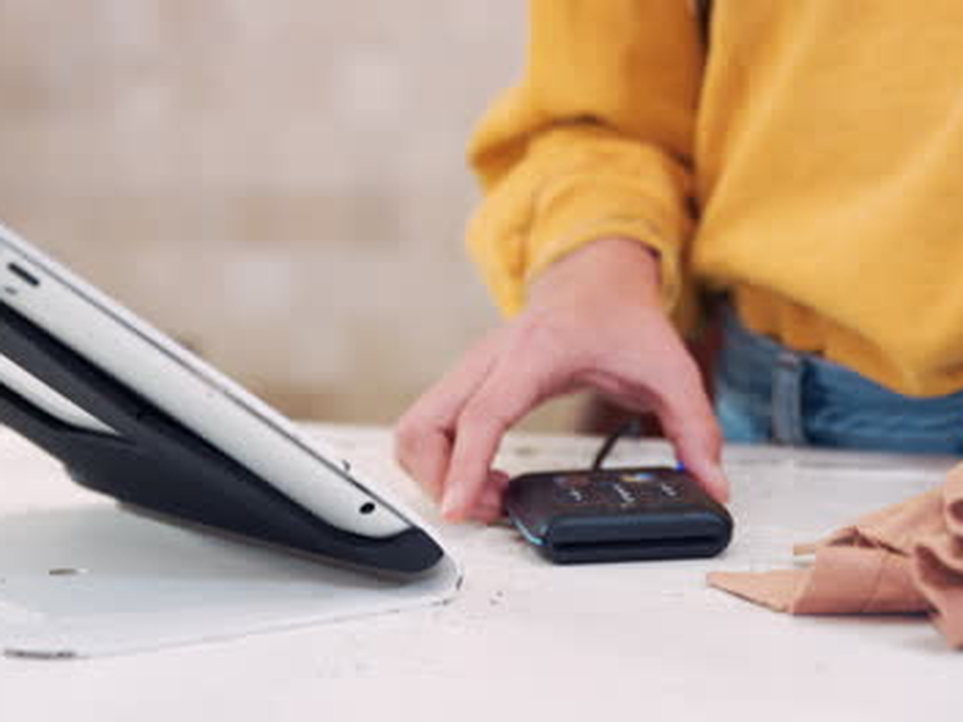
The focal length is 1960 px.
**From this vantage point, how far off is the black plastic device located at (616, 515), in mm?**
Roughly 654 mm from the viewpoint.

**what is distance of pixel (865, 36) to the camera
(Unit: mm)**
It's 778 mm away.

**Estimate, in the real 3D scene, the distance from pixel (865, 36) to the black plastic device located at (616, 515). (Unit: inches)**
Just about 9.7 in.

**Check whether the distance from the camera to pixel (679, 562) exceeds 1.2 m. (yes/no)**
no

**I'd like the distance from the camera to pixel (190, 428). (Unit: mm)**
Around 597 mm.

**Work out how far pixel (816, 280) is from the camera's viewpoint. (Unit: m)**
Around 0.789 m.

